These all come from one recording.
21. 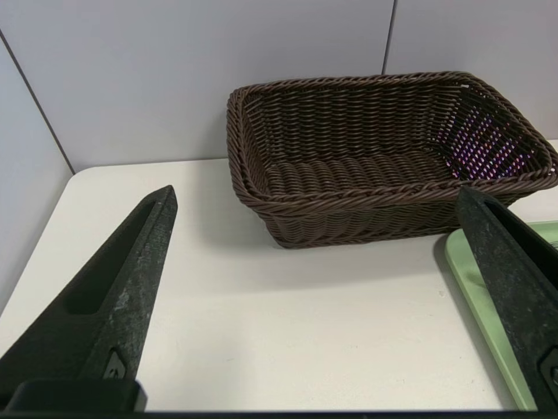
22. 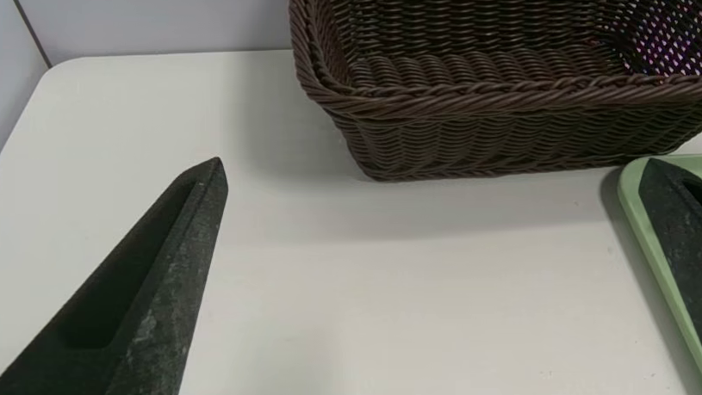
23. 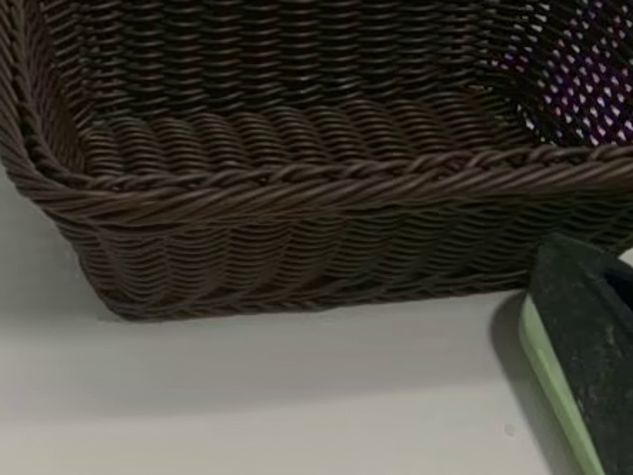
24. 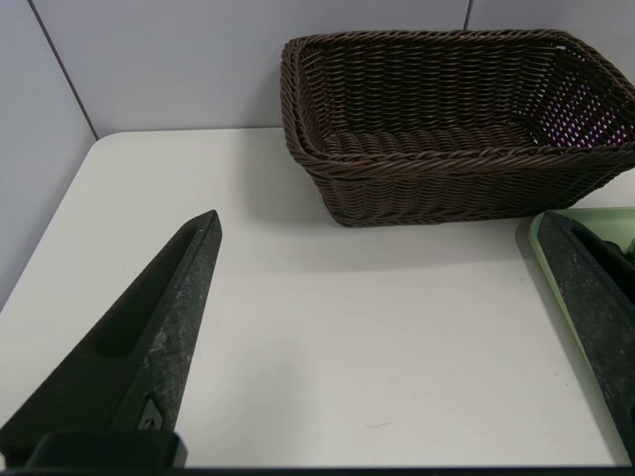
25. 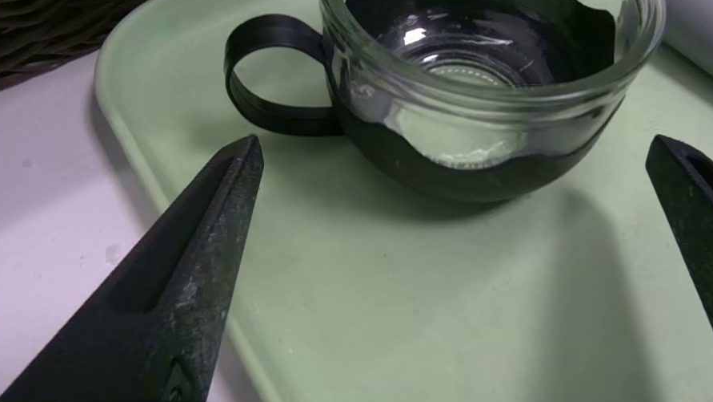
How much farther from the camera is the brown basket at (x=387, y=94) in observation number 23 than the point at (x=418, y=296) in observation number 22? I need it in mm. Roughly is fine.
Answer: 188 mm.
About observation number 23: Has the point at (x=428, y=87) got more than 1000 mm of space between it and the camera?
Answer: No.
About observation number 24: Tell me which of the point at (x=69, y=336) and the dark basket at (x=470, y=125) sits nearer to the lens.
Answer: The point at (x=69, y=336).
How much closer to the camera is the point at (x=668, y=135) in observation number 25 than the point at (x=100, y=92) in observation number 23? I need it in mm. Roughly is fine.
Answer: 312 mm.
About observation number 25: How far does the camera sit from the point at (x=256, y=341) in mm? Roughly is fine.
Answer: Approx. 123 mm.
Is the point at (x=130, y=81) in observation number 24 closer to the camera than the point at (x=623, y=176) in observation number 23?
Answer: No.
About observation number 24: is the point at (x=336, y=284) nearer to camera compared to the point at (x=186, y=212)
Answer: Yes.
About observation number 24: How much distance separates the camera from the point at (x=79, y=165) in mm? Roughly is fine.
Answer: Approx. 471 mm.
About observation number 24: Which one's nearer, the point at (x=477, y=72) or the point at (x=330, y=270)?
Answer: The point at (x=330, y=270).
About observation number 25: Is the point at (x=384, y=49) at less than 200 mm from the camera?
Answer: Yes.
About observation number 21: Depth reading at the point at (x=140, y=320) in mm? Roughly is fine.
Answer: Approx. 89 mm.
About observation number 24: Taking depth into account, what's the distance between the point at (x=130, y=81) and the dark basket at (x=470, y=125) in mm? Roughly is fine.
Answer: Approx. 369 mm.
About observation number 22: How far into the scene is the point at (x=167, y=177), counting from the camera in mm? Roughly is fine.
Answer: Approx. 394 mm.
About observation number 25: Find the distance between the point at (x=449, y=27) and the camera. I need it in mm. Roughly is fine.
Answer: Approx. 145 mm.
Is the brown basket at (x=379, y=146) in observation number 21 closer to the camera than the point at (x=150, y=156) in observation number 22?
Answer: No.
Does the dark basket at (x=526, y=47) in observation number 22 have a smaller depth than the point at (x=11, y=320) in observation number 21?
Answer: No.
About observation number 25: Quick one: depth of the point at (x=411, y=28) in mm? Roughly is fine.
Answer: Approx. 145 mm.
